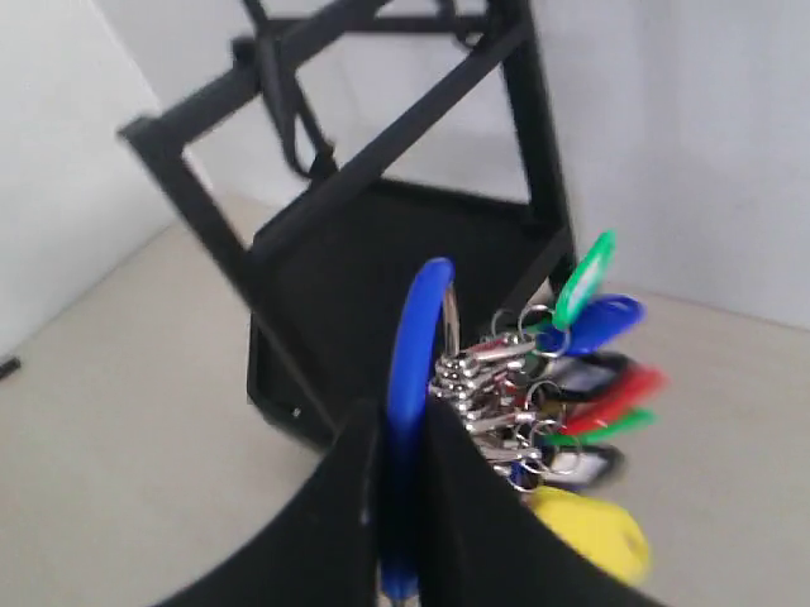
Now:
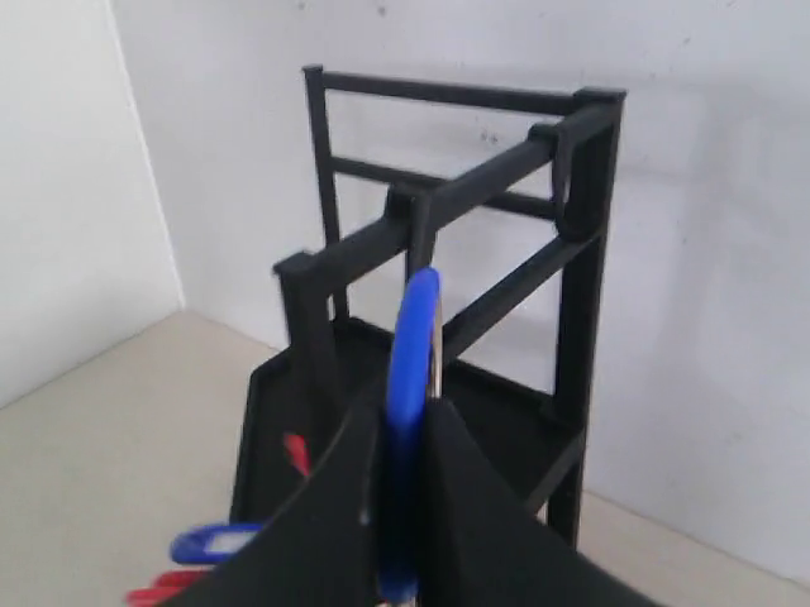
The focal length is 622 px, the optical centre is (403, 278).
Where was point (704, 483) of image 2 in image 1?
[713, 255]
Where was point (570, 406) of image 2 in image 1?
[547, 208]
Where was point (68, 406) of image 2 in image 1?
[132, 299]
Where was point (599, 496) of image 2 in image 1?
[619, 287]
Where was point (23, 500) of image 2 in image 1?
[112, 383]
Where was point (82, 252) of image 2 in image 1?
[97, 156]
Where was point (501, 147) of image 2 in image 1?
out of view
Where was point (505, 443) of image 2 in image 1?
[489, 256]
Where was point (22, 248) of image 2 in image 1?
[40, 165]
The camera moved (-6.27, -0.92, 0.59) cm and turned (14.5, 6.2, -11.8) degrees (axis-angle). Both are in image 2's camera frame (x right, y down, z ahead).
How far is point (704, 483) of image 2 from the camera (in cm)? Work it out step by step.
Same point in image 1: (713, 255)
Lens distortion: small
With the camera's turn undone = (713, 255) rotated by (-14.5, -6.2, 11.8) degrees = (624, 468)
Shift in x = 624 - 704 = -80 px
Pixels from centre = 624 - 403 = 221 px
Depth = (focal length · move right - pixels from centre · move ahead) / shift = (622 · (-6.27) - 221 · 0.59) / (-80) = (-3899.94 - 130.39) / (-80) = -4030.33 / (-80) = 50.4 cm
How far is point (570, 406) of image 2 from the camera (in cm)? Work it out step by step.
Same point in image 1: (547, 208)
Lens distortion: small
With the camera's turn undone = (547, 208) rotated by (-14.5, -6.2, 11.8) degrees = (474, 389)
Shift in x = 474 - 570 = -96 px
Pixels from centre = 474 - 403 = 71 px
Depth = (focal length · move right - pixels from centre · move ahead) / shift = (622 · (-6.27) - 71 · 0.59) / (-96) = (-3899.94 - 41.89) / (-96) = -3941.83 / (-96) = 41.1 cm
